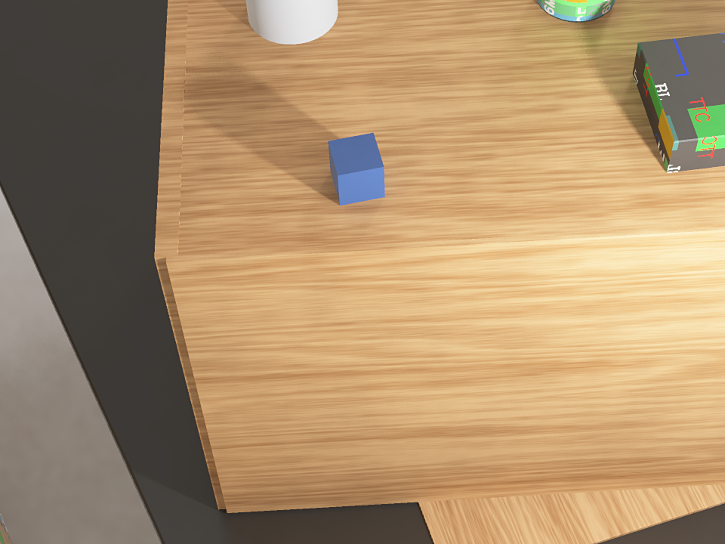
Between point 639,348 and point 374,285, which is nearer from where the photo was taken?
point 374,285

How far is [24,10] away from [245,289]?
694 mm

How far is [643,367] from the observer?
0.916 metres

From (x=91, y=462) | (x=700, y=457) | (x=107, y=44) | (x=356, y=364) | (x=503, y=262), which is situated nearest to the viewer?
(x=503, y=262)

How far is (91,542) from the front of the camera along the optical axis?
1.714m

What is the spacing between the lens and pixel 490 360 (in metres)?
0.900

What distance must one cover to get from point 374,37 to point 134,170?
429mm

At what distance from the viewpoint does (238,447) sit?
3.200ft

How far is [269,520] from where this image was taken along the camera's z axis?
1053 millimetres

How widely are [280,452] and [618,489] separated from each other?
266 millimetres

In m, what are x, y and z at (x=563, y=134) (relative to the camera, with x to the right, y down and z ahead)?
(0.123, -0.084, 0.847)

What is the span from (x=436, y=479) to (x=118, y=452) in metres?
0.851

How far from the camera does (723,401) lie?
956 mm

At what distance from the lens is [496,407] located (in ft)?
3.111

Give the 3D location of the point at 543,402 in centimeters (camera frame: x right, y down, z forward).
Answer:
(12.4, 8.9, 94.5)

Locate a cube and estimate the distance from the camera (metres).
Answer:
(356,168), 0.800 metres

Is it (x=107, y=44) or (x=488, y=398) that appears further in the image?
(x=107, y=44)

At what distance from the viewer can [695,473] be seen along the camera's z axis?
1039 millimetres
